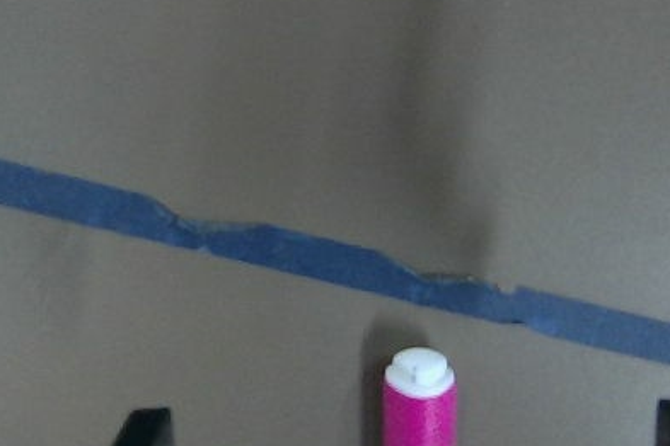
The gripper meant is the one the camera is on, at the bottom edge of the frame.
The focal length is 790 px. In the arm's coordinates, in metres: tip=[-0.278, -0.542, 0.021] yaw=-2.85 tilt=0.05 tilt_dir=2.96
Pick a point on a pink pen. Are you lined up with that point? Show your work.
Pink pen: at (418, 392)
Spot straight below the gripper: (405, 405)
Error right in the picture ≈ 0.003 m
Error up in the picture ≈ 0.002 m
Picture right, in the arm's axes = (cos(yaw), sin(yaw)) = (cos(-2.85), sin(-2.85)) = (-0.958, -0.287)
Picture up, in the arm's axes = (-sin(yaw), cos(yaw)) = (0.287, -0.958)
Move = error right × picture right + error up × picture up = 0.003 × (-0.958, -0.287) + 0.002 × (0.287, -0.958) = (-0.002, -0.003) m
Target = tip + move = (-0.278, -0.542) + (-0.002, -0.003) = (-0.280, -0.545) m
Distance to move = √((-0.002)² + (-0.003)²) = 0.004 m
Lined up (within 0.02 m)? 0.004 < 0.02, so yes
